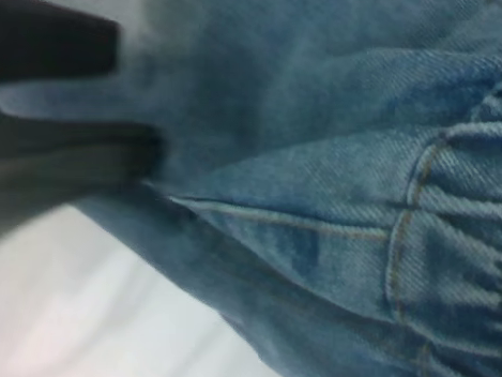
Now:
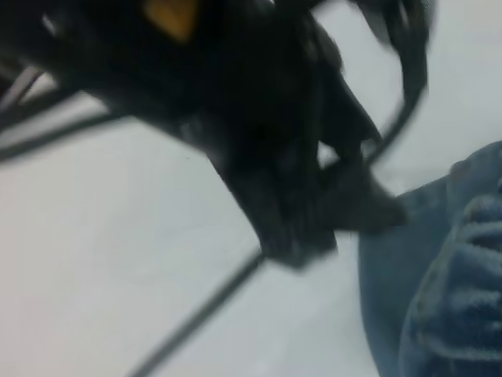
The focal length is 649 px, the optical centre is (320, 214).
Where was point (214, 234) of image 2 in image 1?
out of view
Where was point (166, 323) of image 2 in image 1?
out of view
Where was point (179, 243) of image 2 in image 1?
out of view
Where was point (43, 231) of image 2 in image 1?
out of view
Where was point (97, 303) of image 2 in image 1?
out of view
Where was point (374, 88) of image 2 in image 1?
out of view
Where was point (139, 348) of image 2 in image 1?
out of view
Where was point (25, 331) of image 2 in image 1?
out of view
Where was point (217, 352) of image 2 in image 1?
out of view
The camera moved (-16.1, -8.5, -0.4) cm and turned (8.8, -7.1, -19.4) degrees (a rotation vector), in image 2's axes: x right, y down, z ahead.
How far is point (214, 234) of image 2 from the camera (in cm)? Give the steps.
Same point in image 1: out of view, so can't triangulate
Depth by eye ≈ 53.9 cm
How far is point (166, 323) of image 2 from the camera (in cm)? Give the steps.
Same point in image 1: out of view, so can't triangulate
Depth by eye ≈ 52.5 cm
